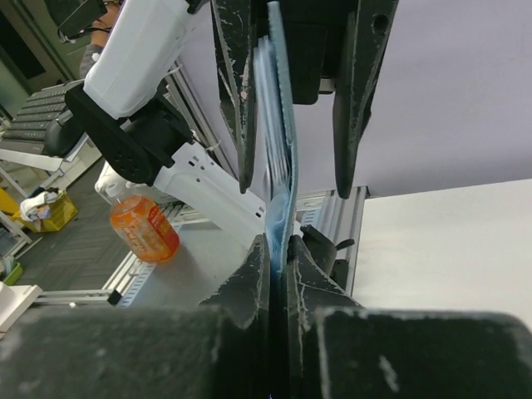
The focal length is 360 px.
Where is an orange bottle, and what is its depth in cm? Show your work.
Position in the image: (140, 224)
Endpoints: (109, 185), (170, 258)
Size in the image = √((170 − 109)² + (258 − 185)²) = 95 px
True size ≈ 20.4 cm
Depth = focal length × true size / size in the image = 360 × 20.4 / 95 = 77.3 cm
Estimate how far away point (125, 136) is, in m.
0.399
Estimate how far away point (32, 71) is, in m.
4.364
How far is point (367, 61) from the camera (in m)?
0.168
